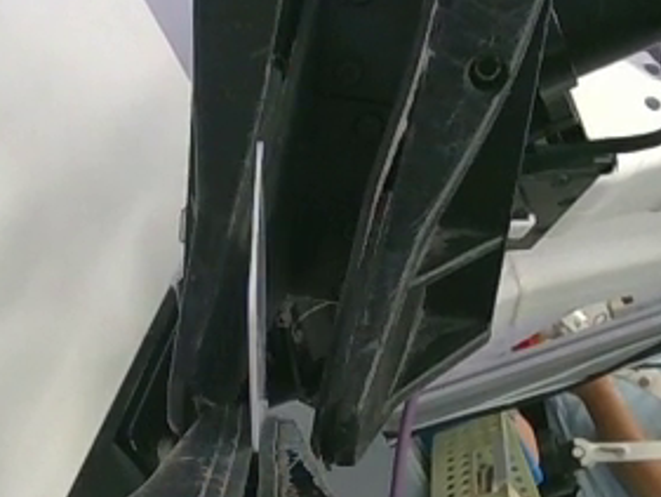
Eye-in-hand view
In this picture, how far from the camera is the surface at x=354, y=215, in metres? 0.210 m
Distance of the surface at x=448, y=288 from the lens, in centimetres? 20.5 cm
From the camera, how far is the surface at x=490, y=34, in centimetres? 17.7 cm
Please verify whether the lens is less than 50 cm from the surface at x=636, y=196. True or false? True
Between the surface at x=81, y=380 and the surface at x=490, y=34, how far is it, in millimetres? 314 mm
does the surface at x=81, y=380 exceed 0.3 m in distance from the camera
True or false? True
